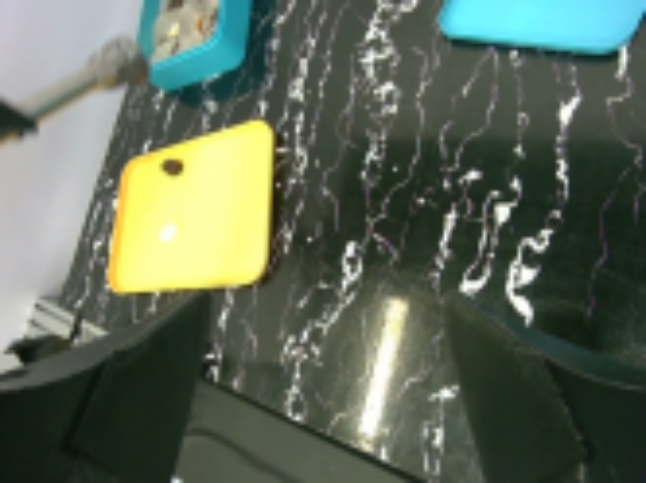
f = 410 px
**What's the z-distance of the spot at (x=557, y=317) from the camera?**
Close to 0.336 metres.

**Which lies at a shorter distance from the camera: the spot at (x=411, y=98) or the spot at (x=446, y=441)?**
The spot at (x=446, y=441) is in front.

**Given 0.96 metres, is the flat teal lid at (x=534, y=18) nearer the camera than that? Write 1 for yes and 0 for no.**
1

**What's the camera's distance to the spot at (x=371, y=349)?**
Close to 0.412 metres.

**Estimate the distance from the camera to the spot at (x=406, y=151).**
It's 0.441 metres away.

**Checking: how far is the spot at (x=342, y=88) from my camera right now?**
0.503 metres or so.

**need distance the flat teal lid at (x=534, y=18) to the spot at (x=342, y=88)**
roughly 0.215 metres

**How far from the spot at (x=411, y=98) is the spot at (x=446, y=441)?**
~0.353 metres

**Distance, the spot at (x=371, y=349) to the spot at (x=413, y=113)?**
About 0.259 metres apart.

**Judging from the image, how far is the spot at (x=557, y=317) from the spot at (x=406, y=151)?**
0.221 metres

